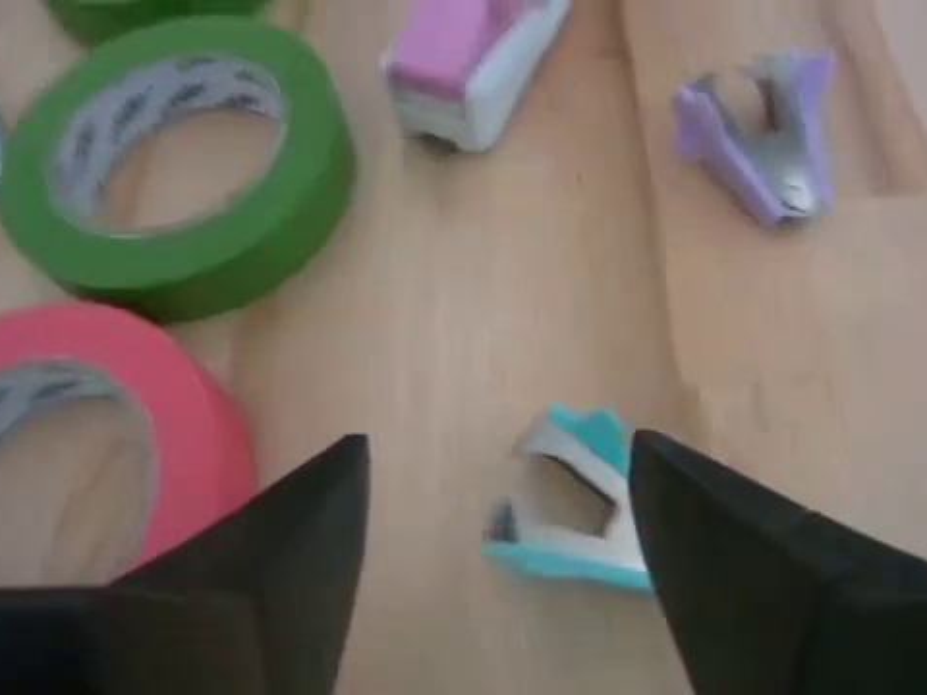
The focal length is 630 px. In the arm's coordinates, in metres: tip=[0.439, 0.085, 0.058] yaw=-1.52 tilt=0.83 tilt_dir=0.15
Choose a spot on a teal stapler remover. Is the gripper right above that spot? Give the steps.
Teal stapler remover: pixel (591, 555)
Going straight down, the gripper lands at: (510, 521)
Error right in the image ~ 0.019 m
Error up in the image ~ -0.008 m
Image right, in the arm's axes = (cos(yaw), sin(yaw)) = (cos(-1.52), sin(-1.52)) = (0.051, -0.999)
Image up, in the arm's axes = (-sin(yaw), cos(yaw)) = (0.999, 0.051)
Move = error right * image right + error up * image up = 0.019 * (0.051, -0.999) + (-0.008) * (0.999, 0.051) = (-0.007, -0.019) m
Goal = tip + move = (0.439, 0.085) + (-0.007, -0.019) = (0.432, 0.066) m
Distance to move = sqrt((-0.007)**2 + (-0.019)**2) = 0.02025 m
Lined up (within 0.02 m)? 0.02025 >= 0.02, so no
